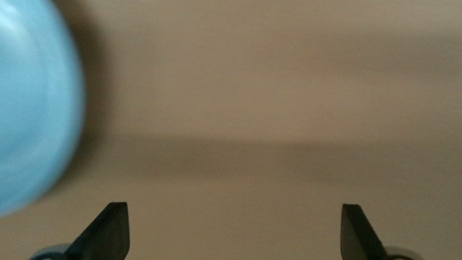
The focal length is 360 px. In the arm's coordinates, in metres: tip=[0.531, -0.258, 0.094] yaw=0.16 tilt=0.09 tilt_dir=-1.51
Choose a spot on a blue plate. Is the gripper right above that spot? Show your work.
Blue plate: pixel (19, 76)
Going straight down, the gripper lands at: (244, 149)
Error right in the image ~ -0.155 m
Error up in the image ~ 0.058 m
Image right, in the arm's axes = (cos(yaw), sin(yaw)) = (cos(0.16), sin(0.16)) = (0.987, 0.159)
Image up, in the arm's axes = (-sin(yaw), cos(yaw)) = (-0.159, 0.987)
Move = error right * image right + error up * image up = -0.155 * (0.987, 0.159) + 0.058 * (-0.159, 0.987) = (-0.162, 0.033) m
Target = tip + move = (0.531, -0.258) + (-0.162, 0.033) = (0.369, -0.225) m
Length of the move = sqrt((-0.162)**2 + 0.033**2) = 0.165 m
Lined up (within 0.02 m)? 0.165 >= 0.02, so no
